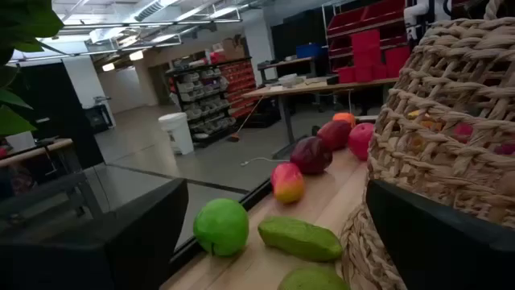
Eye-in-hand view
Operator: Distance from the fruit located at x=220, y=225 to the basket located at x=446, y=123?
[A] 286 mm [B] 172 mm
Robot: A
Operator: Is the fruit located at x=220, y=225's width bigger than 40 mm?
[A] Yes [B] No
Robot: A
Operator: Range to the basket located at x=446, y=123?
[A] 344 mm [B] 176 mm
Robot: B
